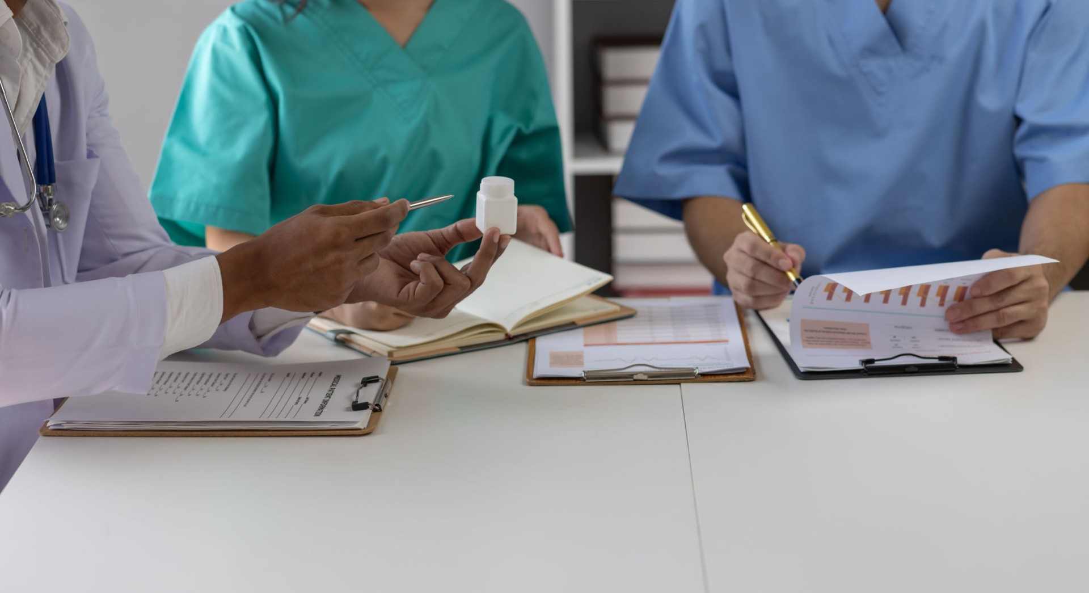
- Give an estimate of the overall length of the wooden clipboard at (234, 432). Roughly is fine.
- roughly 0.3 meters
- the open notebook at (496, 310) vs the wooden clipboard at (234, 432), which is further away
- the open notebook
